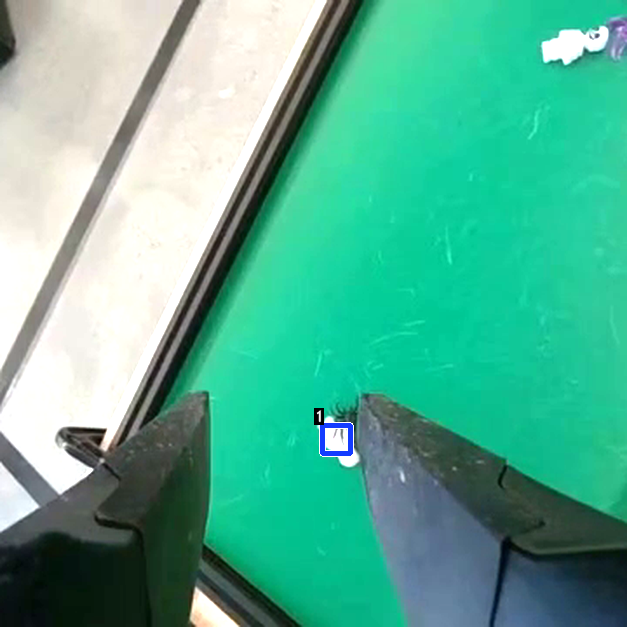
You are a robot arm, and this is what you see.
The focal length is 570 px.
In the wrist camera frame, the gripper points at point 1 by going down.
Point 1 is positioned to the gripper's right.
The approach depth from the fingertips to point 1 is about 234 millimetres.
